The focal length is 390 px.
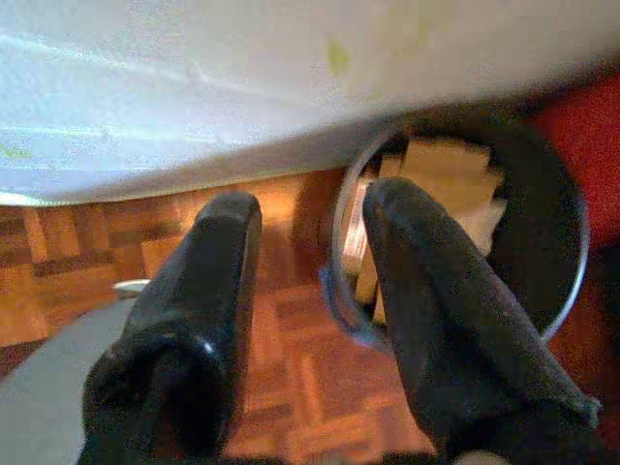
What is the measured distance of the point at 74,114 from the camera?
0.347m

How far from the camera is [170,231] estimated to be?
70.1 centimetres

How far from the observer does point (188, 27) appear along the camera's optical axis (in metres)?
0.255

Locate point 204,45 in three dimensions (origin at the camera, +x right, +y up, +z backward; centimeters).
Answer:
(-7.5, 13.2, -27.8)

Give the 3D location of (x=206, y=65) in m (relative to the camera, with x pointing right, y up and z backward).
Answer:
(-0.081, 0.129, -0.306)

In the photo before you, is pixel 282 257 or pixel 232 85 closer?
pixel 232 85

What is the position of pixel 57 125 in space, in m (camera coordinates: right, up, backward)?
(-0.235, 0.096, -0.362)

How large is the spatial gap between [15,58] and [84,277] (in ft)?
1.712

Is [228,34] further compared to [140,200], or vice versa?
[140,200]

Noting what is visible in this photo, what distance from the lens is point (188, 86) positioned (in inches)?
13.12

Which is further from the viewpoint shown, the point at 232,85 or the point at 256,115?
the point at 256,115

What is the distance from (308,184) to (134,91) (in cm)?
44.7

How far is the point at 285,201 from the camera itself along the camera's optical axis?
2.424ft

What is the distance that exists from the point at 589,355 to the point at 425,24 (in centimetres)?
84.7

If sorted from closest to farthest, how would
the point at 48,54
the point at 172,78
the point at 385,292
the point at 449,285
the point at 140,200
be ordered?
the point at 449,285 < the point at 385,292 < the point at 48,54 < the point at 172,78 < the point at 140,200

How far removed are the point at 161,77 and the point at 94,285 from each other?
515 mm

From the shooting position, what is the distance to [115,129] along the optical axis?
392mm

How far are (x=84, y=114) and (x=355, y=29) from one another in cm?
25.0

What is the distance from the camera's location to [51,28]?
0.232 meters

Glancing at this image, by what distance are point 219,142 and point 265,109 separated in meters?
0.101

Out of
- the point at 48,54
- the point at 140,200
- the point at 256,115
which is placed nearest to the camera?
the point at 48,54

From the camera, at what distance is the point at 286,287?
0.728 m

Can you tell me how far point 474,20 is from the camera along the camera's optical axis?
0.318 meters
